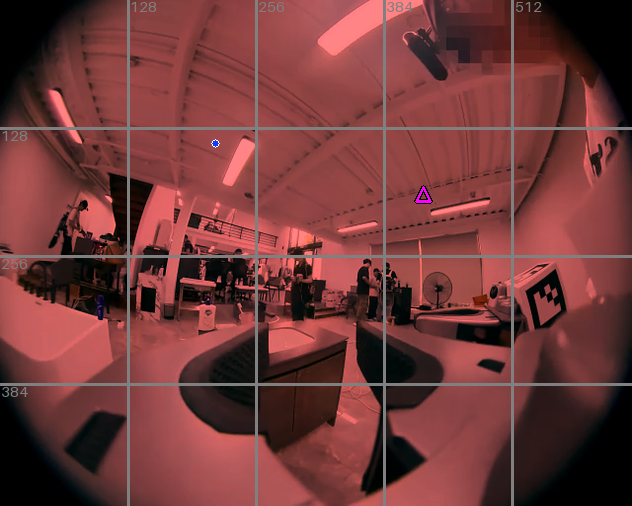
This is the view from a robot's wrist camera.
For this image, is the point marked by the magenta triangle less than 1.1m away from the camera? no
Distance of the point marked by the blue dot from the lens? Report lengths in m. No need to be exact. 1.9m
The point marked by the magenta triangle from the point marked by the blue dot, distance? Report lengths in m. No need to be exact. 3.9m
